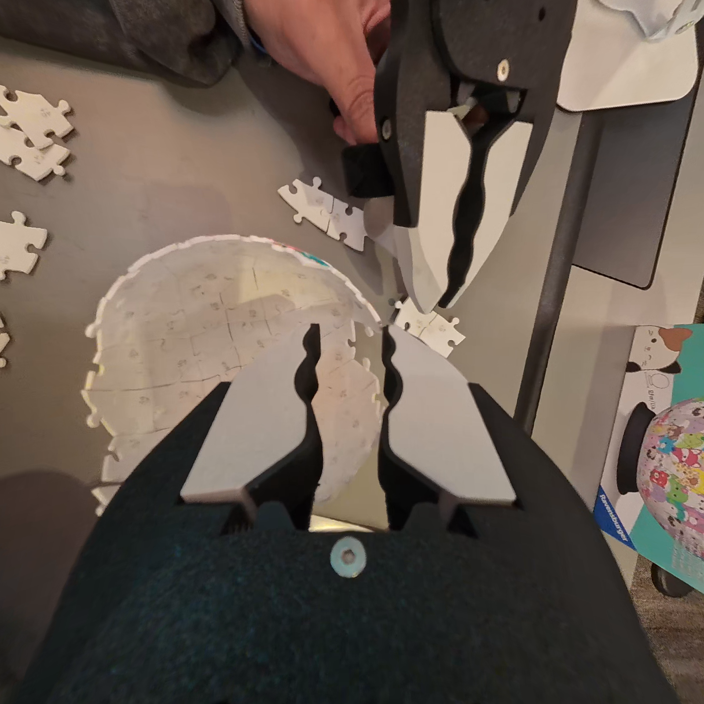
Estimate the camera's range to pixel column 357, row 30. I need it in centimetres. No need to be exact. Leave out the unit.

13

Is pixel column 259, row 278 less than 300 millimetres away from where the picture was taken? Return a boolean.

True

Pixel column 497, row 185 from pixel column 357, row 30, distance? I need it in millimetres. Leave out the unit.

92

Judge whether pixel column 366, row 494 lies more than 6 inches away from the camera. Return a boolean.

True

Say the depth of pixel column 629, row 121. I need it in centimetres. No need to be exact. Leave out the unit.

26

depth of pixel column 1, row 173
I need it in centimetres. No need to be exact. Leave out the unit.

17

